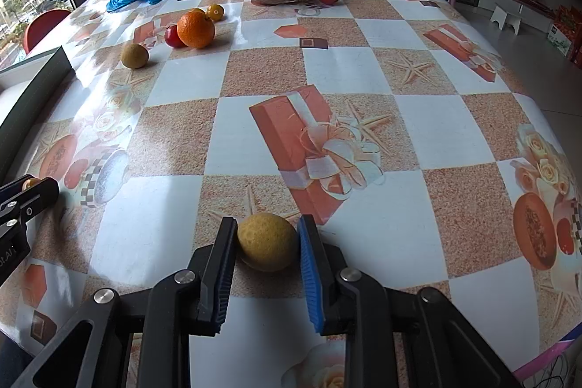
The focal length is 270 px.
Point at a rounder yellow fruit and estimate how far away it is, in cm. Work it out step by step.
Pixel: (267, 241)
Endpoints: (268, 212), (268, 272)
Size in the image = 272 − 212 = 60 px
Real size ≈ 2.5 cm
Depth = focal length × real size / size in the image = 270 × 2.5 / 60 = 11.2 cm
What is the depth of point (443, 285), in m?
0.098
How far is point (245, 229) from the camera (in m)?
0.107
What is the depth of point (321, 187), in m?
0.140
